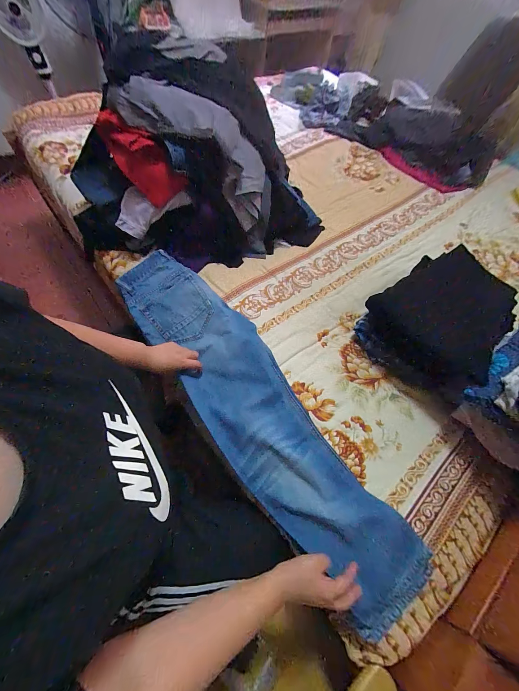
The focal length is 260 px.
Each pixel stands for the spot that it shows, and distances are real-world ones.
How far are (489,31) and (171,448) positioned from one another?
216.1 centimetres

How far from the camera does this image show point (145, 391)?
0.543 m

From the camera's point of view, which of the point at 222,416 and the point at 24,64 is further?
the point at 24,64

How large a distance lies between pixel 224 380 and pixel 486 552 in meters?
0.611

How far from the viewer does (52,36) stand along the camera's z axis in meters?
1.282

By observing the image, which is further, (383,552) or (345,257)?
(345,257)

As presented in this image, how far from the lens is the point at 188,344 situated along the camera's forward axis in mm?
619

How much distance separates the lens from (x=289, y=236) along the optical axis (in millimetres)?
870

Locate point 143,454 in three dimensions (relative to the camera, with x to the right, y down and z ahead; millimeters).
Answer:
(-125, 117, 263)

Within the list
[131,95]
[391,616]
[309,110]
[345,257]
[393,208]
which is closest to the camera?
[391,616]

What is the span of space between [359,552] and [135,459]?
1.379ft

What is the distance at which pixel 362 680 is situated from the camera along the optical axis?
397mm

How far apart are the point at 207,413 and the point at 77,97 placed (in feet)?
4.454

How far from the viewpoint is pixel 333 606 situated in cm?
36.3

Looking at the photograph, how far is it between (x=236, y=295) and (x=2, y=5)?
195.3cm

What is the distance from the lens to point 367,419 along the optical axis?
586 mm

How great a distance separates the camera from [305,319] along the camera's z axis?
72.3 cm

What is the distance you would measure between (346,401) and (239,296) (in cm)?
38.9

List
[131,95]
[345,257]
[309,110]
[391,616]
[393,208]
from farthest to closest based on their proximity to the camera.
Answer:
[309,110]
[393,208]
[345,257]
[131,95]
[391,616]

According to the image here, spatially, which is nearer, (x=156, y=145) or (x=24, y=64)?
(x=156, y=145)

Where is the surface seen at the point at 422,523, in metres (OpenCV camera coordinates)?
(0.303, 0.335, 0.475)

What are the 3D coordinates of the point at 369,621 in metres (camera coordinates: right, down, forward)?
(0.178, 0.450, 0.402)

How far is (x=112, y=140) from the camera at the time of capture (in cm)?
63.0
